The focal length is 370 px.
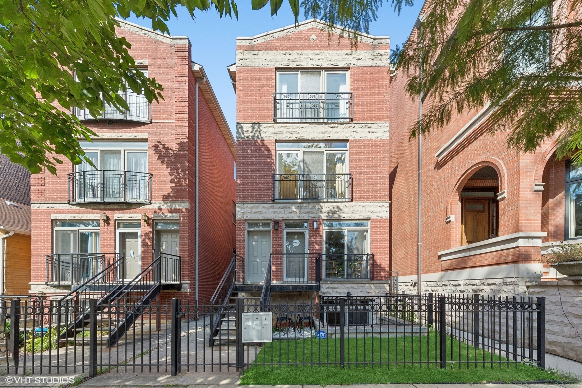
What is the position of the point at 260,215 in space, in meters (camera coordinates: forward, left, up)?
(13.83, 1.14, -0.79)

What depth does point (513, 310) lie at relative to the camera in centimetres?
676

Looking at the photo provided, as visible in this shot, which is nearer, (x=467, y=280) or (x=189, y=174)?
(x=467, y=280)

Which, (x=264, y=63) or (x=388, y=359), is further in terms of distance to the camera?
(x=264, y=63)

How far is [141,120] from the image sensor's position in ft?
45.7

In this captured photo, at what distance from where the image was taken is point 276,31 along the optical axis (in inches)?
560

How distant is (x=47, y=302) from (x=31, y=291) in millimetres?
754

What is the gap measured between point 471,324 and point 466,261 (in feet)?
5.80

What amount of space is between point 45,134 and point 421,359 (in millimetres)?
8046

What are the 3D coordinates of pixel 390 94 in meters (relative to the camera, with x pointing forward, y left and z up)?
(19.70, -5.24, 5.26)

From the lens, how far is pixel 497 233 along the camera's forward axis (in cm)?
1363

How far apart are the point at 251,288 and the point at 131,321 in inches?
156

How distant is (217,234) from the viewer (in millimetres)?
18172

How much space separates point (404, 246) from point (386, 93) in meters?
6.58

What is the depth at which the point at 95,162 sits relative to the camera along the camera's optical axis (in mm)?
14141

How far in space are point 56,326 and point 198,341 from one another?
414cm

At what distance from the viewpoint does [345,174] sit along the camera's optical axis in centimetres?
1383

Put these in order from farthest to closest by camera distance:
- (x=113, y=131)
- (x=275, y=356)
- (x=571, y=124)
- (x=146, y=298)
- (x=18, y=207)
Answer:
1. (x=18, y=207)
2. (x=113, y=131)
3. (x=146, y=298)
4. (x=275, y=356)
5. (x=571, y=124)

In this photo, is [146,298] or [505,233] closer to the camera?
[505,233]

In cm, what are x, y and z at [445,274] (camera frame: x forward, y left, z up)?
(1223, -506, -264)

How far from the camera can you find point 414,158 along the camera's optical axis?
52.1 ft

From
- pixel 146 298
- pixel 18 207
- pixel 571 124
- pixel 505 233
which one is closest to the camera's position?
pixel 571 124

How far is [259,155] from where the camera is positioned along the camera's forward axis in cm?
1398
